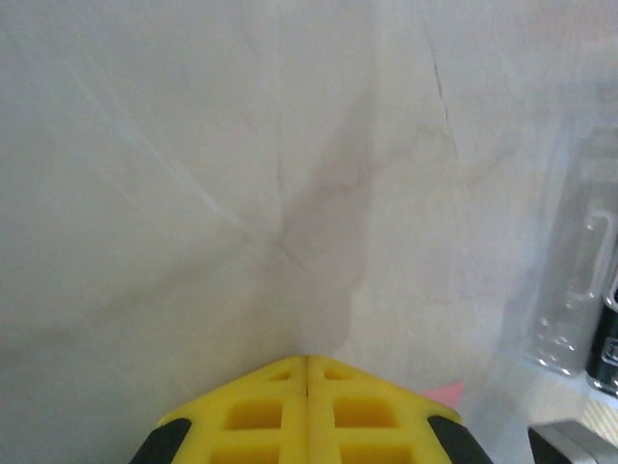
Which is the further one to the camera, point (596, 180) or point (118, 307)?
point (596, 180)

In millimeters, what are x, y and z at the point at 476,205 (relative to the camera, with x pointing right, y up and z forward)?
(66, 11, 143)

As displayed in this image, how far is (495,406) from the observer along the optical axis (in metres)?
0.223

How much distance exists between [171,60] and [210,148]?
1.5 centimetres

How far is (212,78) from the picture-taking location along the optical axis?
0.063 metres

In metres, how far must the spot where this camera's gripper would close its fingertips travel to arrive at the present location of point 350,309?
0.021

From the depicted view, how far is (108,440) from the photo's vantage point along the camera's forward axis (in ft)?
0.214

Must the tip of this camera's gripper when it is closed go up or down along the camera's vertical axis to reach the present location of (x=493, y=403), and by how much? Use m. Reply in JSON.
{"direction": "down", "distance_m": 0.064}

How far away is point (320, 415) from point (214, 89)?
0.058 metres

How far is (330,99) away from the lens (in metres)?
0.082

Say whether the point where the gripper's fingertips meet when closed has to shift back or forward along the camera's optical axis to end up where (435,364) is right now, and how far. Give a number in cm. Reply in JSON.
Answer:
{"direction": "forward", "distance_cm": 5.8}

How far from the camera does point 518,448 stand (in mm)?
288

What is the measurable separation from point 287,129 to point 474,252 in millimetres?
108

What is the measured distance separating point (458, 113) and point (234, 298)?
0.091m

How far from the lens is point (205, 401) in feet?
0.224

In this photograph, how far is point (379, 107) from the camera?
0.305 feet

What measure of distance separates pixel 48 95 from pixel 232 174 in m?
0.030

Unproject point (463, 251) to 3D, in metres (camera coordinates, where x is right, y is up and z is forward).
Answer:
(0.061, -0.007, 0.144)

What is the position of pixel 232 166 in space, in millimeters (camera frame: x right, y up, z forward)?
(-13, 12, 70)

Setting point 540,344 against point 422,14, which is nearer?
point 422,14

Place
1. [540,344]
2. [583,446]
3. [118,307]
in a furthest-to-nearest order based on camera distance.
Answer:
[540,344], [583,446], [118,307]

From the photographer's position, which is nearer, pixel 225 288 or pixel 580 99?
pixel 225 288

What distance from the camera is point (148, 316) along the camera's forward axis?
0.214 ft

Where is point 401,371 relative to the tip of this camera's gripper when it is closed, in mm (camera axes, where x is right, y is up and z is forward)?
(33, -13, 39)

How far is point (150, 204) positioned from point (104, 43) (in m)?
0.024

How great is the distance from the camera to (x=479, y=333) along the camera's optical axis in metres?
0.176

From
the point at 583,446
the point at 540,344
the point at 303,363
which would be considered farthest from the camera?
the point at 540,344
